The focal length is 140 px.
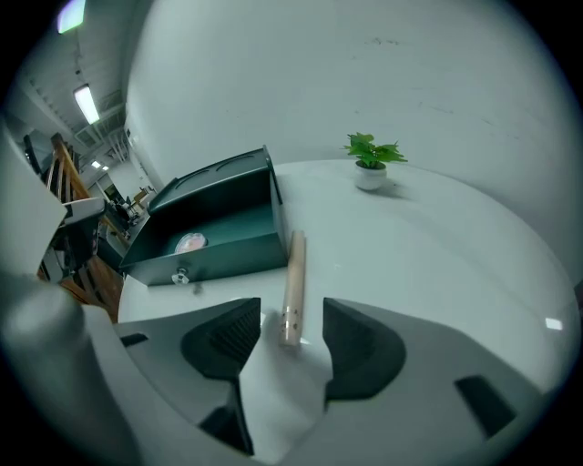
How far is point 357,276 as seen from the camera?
0.125 metres

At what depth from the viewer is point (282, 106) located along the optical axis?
346mm

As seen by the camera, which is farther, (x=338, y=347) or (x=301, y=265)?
(x=301, y=265)

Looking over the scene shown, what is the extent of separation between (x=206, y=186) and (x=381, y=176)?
0.284 m

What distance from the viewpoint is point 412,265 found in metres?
0.119

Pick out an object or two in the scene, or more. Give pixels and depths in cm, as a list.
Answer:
- slim makeup stick [293, 282]: 11.8 cm

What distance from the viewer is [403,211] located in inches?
6.97

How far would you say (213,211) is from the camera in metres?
0.224

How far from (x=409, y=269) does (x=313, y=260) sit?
4.15 inches

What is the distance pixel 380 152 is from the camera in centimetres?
17.3

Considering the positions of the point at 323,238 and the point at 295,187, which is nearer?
the point at 323,238

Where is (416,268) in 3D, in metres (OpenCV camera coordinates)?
(0.134, 0.041, 0.114)

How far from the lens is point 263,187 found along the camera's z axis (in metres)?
0.215

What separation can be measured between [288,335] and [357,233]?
13.7 cm

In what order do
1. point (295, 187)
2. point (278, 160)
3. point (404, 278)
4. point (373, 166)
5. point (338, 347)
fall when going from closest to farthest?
point (338, 347) < point (404, 278) < point (373, 166) < point (295, 187) < point (278, 160)

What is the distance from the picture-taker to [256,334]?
0.291 feet

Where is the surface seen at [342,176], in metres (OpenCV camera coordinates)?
(0.114, -0.122, 0.281)

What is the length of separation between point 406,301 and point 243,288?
0.534ft
